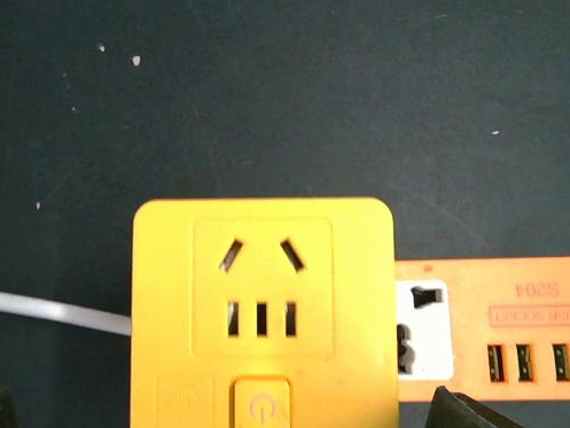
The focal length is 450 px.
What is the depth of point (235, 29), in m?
0.206
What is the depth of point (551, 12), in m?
0.200
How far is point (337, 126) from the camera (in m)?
0.198
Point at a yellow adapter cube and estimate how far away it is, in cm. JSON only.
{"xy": [265, 308], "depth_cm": 10.1}
